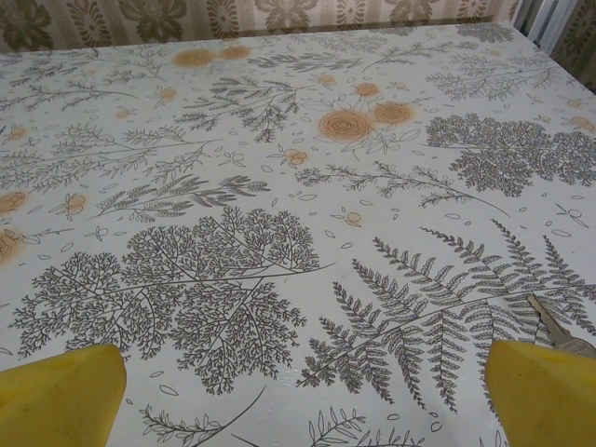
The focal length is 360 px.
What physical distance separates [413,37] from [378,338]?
1.094ft

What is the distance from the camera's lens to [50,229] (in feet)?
0.71

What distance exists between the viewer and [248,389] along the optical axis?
15.5 cm

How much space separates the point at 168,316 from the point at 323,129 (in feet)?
0.56

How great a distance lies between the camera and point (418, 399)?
15.1cm

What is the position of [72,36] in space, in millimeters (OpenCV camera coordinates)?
(-250, -204, 393)

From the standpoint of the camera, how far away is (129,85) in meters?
0.33

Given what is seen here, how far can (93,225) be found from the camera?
0.22m

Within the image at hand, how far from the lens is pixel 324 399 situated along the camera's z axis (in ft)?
0.50

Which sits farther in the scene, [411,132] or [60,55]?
[60,55]

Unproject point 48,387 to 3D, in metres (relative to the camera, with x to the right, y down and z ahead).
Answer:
(-0.049, 0.032, 0.070)

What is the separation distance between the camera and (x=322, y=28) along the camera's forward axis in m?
0.41

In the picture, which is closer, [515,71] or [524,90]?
[524,90]

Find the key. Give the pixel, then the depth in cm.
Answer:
(558, 331), 16.8 cm

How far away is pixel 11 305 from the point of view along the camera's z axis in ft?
0.60

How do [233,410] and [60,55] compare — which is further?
[60,55]

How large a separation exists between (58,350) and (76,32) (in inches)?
14.59

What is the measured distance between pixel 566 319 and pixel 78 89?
395 mm
